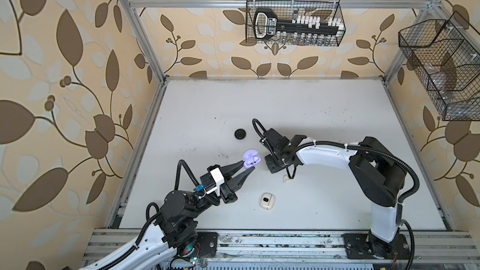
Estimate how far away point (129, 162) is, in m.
0.989
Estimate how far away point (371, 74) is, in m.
1.239
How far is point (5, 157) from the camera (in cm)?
50.8
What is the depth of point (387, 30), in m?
1.037
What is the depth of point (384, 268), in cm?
72.1
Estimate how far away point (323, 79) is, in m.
1.243
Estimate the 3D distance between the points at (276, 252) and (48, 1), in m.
0.951
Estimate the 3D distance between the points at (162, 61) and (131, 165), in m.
0.511
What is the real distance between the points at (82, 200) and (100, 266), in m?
0.311
